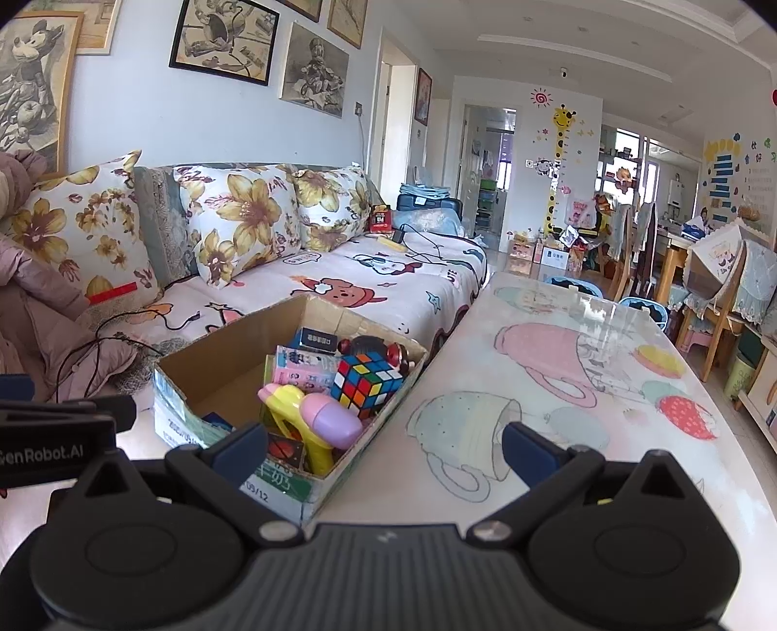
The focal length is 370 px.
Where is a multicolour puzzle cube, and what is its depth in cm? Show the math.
Location: (365, 380)
Endpoints: (340, 360), (384, 402)
Apparent span = sqrt((384 - 340)^2 + (402 - 360)^2) = 61 px
Real span ≈ 6.0 cm
Distance = focal length * real span / apparent span = 370 * 6.0 / 61 = 36.4 cm
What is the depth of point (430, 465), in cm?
33.9
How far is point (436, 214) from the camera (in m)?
1.92
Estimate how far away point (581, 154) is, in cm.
324.4
